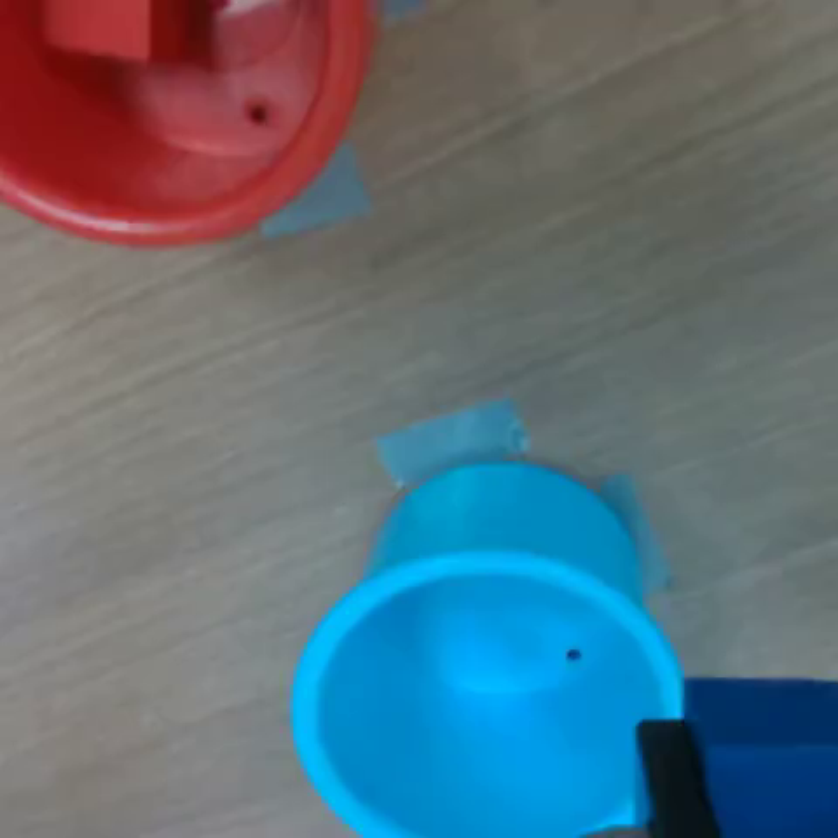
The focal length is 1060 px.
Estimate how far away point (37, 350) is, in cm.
31.0
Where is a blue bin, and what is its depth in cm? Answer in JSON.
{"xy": [475, 688], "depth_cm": 34.9}
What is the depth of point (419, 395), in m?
0.314
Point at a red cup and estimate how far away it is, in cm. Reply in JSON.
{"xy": [142, 147], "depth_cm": 26.7}
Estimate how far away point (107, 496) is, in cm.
32.8
